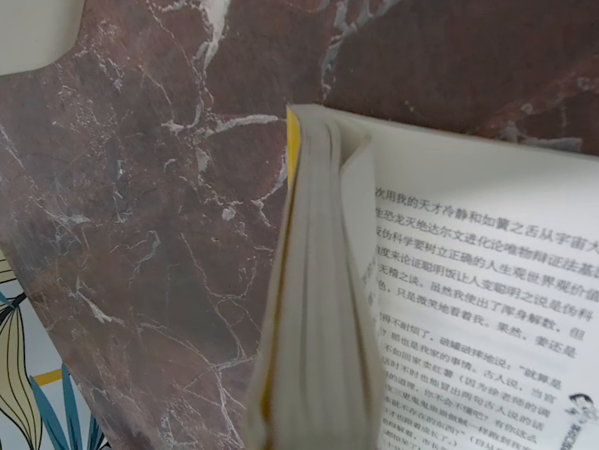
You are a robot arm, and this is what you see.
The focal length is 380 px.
Please determine how far apart the spot at pixel (430, 434) and the open printed page at (526, 283) are. (in centimetres) 9.3
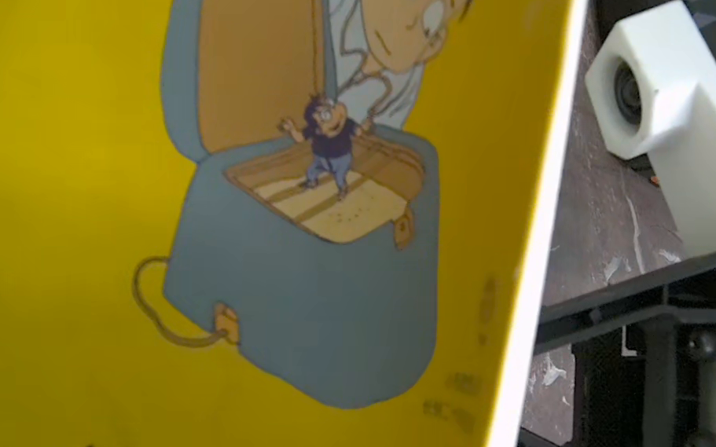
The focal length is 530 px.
Please determine how far apart the book cover at (97, 236) and the spot at pixel (184, 404) are. (in centimetres) 3.8
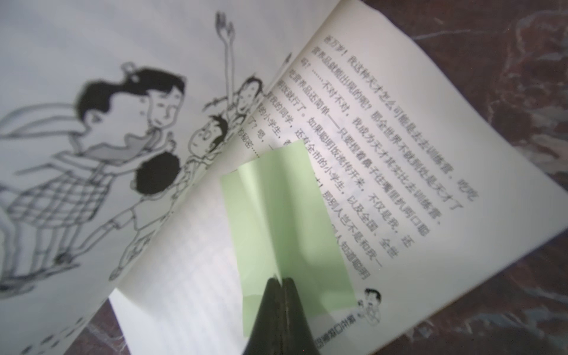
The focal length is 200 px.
Please determine how far apart the loose leaf at (290, 225) and the flat text page at (384, 138) are. (in centimetres) 5.7
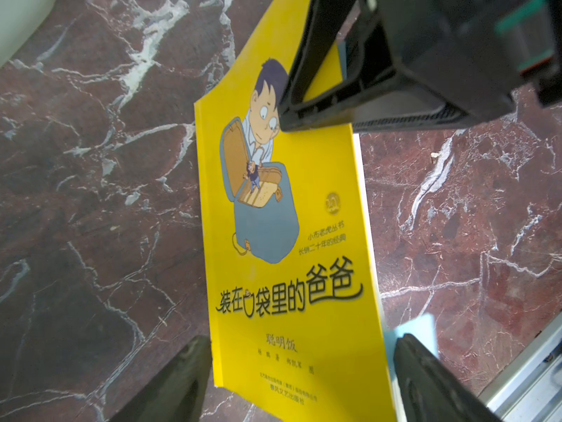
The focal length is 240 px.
Please determine how far apart the yellow book at (286, 226) and the spot at pixel (406, 352) are. (in centimetres) 7.2
